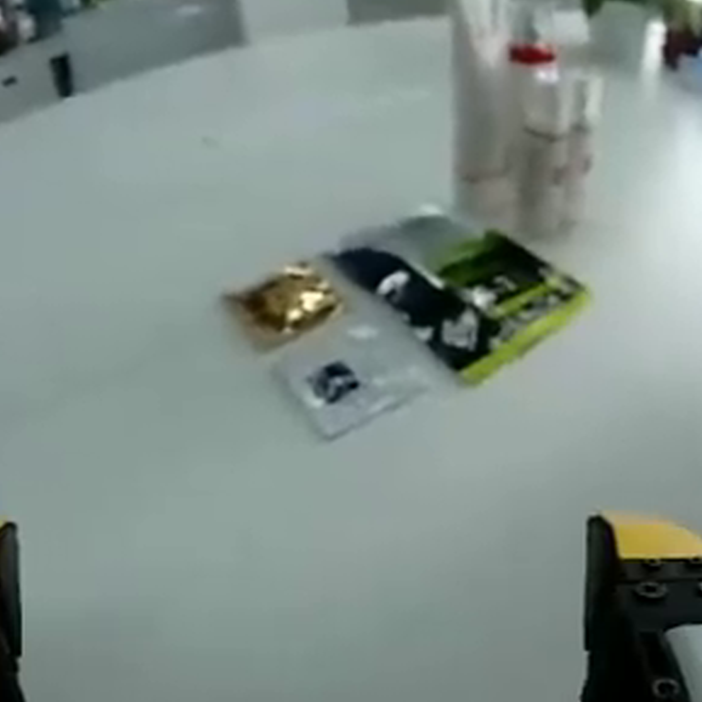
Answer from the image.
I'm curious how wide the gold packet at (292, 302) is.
6.5 cm
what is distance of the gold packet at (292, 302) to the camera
33.0 cm
